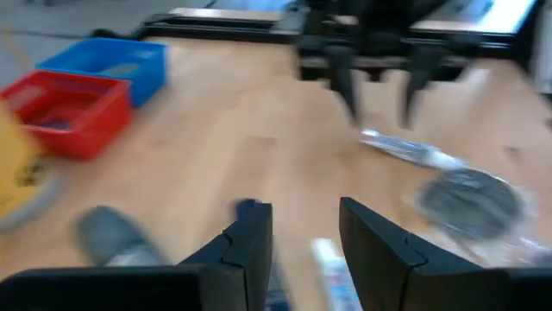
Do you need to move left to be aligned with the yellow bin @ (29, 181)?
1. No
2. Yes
2
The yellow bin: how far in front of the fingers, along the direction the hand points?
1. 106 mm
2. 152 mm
2
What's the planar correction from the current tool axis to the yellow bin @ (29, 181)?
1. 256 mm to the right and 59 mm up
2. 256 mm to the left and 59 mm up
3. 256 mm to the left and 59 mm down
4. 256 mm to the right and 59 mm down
3
